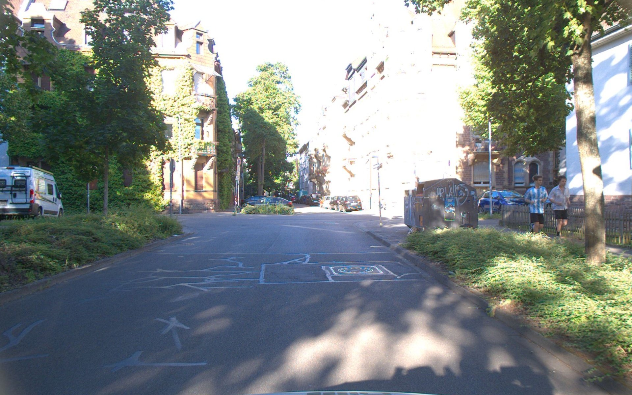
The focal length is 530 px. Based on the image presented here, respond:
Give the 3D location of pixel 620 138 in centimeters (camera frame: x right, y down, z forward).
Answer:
(1066, -190, 1892)

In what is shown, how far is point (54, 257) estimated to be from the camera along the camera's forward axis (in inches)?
410

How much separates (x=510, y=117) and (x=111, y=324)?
8493 millimetres

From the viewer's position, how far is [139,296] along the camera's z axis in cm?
825

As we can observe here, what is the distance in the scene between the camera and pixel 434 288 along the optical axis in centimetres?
877

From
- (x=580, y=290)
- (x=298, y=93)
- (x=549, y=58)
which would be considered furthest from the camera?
(x=298, y=93)

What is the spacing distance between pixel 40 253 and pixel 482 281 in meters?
7.95

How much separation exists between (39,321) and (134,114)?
943 cm

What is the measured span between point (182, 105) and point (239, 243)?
2592 cm

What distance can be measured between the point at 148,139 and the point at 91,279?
696cm

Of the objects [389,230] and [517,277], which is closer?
[517,277]

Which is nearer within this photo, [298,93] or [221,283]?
[221,283]

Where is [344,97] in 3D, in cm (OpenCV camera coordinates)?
(326, -1317, 7605)

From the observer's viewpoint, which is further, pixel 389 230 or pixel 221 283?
pixel 389 230

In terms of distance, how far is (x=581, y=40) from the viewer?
6839 mm

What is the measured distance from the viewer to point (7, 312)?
23.9ft

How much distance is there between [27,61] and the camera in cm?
899

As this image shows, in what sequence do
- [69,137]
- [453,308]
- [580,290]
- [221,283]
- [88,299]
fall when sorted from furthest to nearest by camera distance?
[69,137]
[221,283]
[88,299]
[453,308]
[580,290]

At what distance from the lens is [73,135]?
1566 cm

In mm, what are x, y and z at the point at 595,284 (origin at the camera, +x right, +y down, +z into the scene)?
(3018, 949, 5844)

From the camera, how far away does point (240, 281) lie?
9.54 m

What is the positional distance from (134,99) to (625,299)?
13816 millimetres

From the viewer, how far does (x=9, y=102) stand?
92.8 feet
